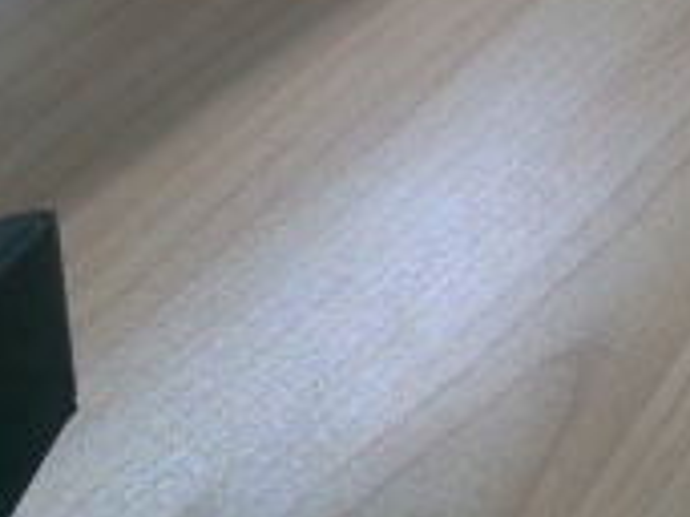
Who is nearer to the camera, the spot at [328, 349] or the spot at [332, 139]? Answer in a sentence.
The spot at [328, 349] sits closer.
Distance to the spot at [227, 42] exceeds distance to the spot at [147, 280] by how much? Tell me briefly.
About 0.029 m.
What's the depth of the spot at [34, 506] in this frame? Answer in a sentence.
I'd estimate 0.133 m.
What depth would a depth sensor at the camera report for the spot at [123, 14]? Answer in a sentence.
It's about 0.186 m away.
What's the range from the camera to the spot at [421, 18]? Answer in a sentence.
The camera is 0.186 m from the spot at [421, 18].
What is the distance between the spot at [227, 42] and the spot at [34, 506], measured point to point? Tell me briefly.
Looks like 0.098 m.
